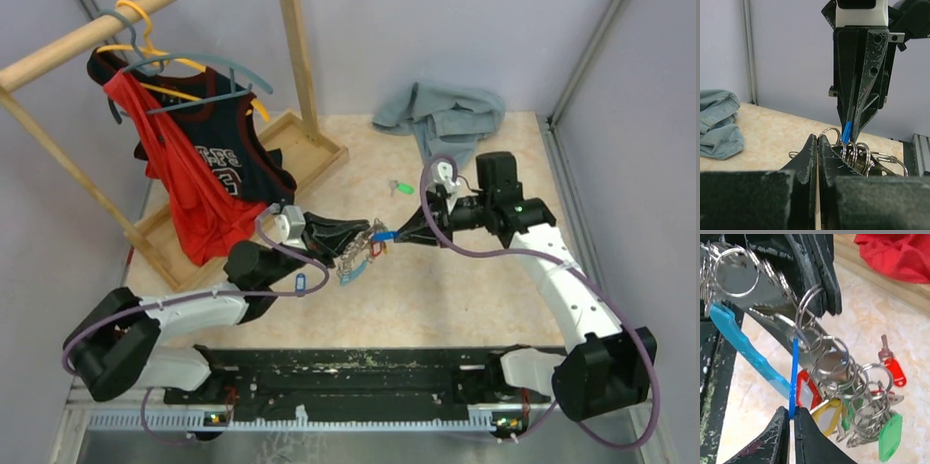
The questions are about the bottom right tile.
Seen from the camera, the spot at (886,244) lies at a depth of 21.2 inches.
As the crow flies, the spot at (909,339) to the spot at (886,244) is 6.7 inches.
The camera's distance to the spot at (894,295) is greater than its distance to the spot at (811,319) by 15.3 inches.
